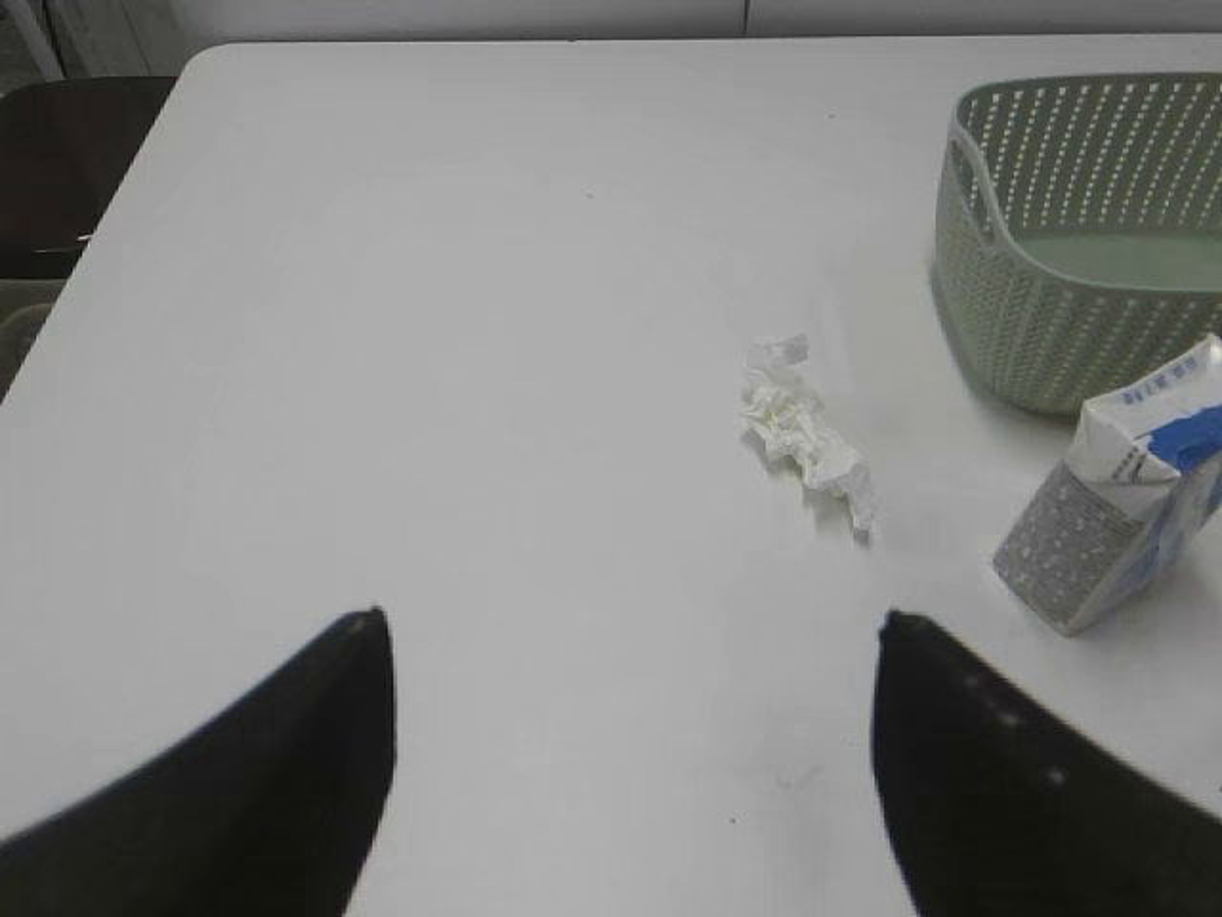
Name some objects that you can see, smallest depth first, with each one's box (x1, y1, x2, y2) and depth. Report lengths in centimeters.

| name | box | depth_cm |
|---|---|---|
| blue and white carton | [995, 334, 1222, 634] | 30.6 |
| crumpled white tissue | [743, 334, 874, 537] | 42.0 |
| green plastic basket | [936, 73, 1222, 413] | 52.3 |

